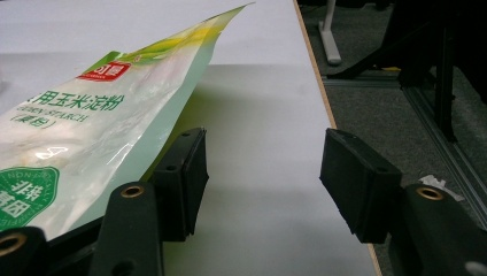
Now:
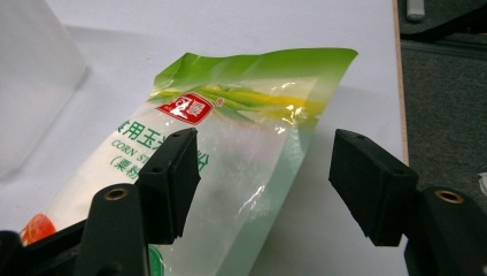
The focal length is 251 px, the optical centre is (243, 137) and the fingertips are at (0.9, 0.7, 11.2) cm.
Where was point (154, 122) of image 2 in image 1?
[70, 87]
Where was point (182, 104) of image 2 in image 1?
[100, 69]
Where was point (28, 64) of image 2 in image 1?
out of view
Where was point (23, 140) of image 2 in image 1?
out of view
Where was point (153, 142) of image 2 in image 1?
[66, 101]
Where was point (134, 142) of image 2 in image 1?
[45, 105]
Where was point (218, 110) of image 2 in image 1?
[136, 64]
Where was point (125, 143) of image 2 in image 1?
[34, 106]
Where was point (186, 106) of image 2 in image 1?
[105, 70]
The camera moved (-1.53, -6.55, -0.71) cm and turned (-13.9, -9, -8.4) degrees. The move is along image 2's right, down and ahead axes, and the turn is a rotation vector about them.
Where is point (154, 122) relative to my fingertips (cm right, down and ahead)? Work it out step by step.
Same point in image 1: (70, 87)
Lens distortion: small
With the camera's turn undone = (70, 87) rotated by (13.9, 9, 8.4) degrees = (124, 4)
Shift in y = 4 - 122 = -118 px
Pixels from centre = 4 - 137 = -133 px
Depth = (focal length * move down - pixels from centre * move ahead) / shift = (251 * (-6.55) - (-133) * (-0.71)) / (-118) = (-1644.05 - 94.43) / (-118) = -1738.48 / (-118) = 14.7 cm
Right of the camera = (x - centre x) * depth / focal length = (154 - 243) * 14.7 / 251 = -5.2 cm
Down from the camera = (y - centre y) * depth / focal length = (122 - 137) * 14.7 / 251 = -0.9 cm
Offset = (right, down, depth) - fingertips = (-5.2, -0.9, 14.7) - (0.9, 0.7, 11.2) = (-6.1, -1.6, 3.5) cm
Between the fingers? no
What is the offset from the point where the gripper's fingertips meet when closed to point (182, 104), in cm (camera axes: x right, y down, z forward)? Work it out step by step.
Same point in image 1: (100, 69)
Lens distortion: small
With the camera's turn undone = (100, 69) rotated by (13.9, 9, 8.4) degrees = (152, -13)
Shift in y = -13 - 104 = -117 px
Pixels from centre = -13 - 137 = -150 px
Depth = (focal length * move down - pixels from centre * move ahead) / shift = (251 * (-6.55) - (-150) * (-0.71)) / (-117) = (-1644.05 - 106.5) / (-117) = -1750.55 / (-117) = 15.0 cm
Right of the camera = (x - centre x) * depth / focal length = (182 - 243) * 15.0 / 251 = -3.6 cm
Down from the camera = (y - centre y) * depth / focal length = (104 - 137) * 15.0 / 251 = -2.0 cm
Offset = (right, down, depth) - fingertips = (-3.6, -2.0, 15.0) - (0.9, 0.7, 11.2) = (-4.5, -2.7, 3.8) cm
Between the fingers? no
